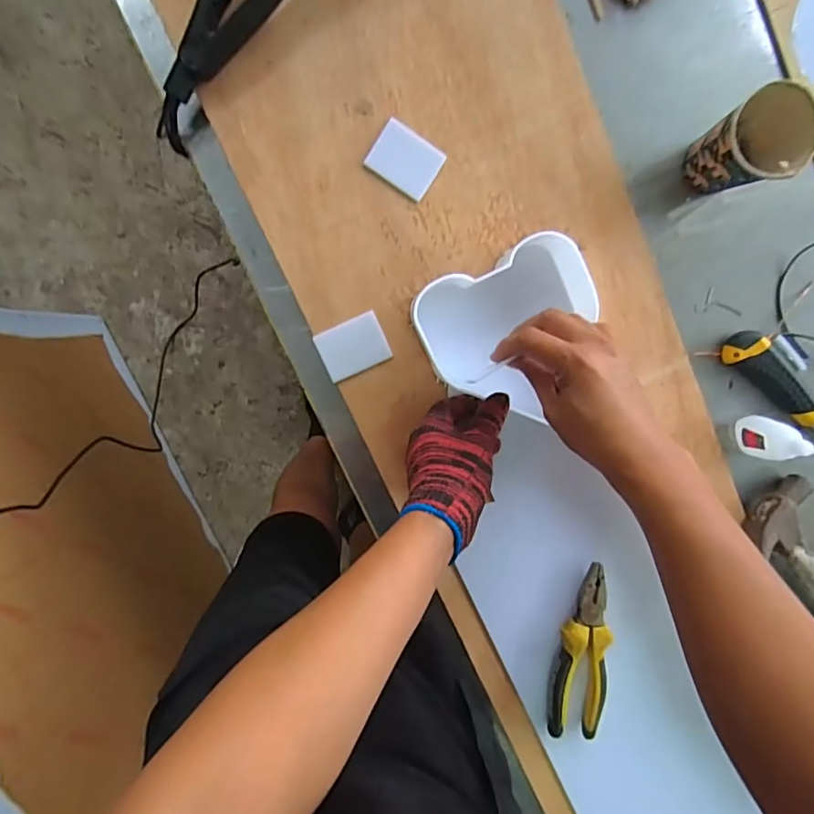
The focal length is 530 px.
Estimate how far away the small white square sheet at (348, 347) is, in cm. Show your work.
Edges: (322, 361), (384, 332)
True size parallel to the image plane ≈ 6.7 cm
Size in pixels = √((384 - 322)² + (361 - 332)²) = 68 px
Distance from the camera = focal length · true size / size in pixels = 530 · 6.7 / 68 = 52.2 cm
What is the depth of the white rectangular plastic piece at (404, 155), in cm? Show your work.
Edges: (375, 140), (434, 181)
True size parallel to the image plane ≈ 6.7 cm
Size in pixels = √((434 - 375)² + (181 - 140)²) = 72 px
Distance from the camera = focal length · true size / size in pixels = 530 · 6.7 / 72 = 49.3 cm
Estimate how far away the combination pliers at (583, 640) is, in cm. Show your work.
Edges: (602, 564), (583, 736)
True size parallel to the image plane ≈ 18.2 cm
Size in pixels = √((602 - 583)² + (736 - 564)²) = 173 px
Distance from the camera = focal length · true size / size in pixels = 530 · 18.2 / 173 = 55.8 cm
